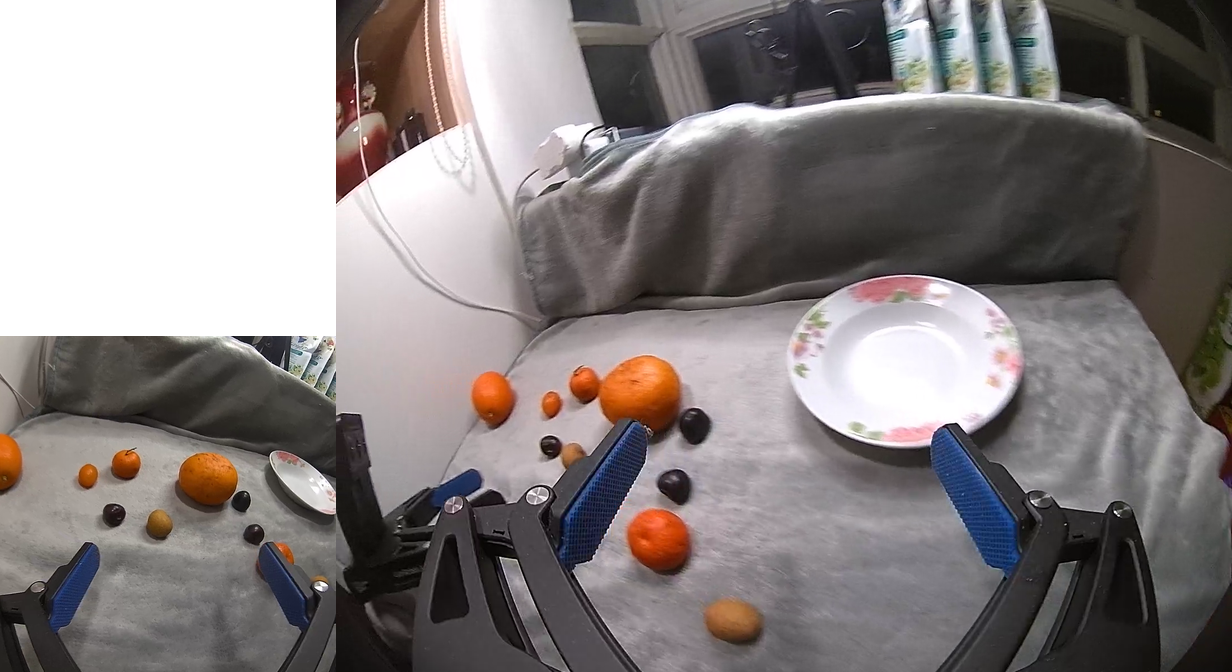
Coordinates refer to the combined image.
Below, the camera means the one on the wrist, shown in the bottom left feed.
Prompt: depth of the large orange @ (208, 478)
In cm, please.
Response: 22.4 cm

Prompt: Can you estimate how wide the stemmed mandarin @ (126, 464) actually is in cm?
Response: 3.8 cm

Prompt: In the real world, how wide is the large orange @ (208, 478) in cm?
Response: 7.1 cm

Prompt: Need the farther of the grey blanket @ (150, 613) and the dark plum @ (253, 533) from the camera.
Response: The dark plum

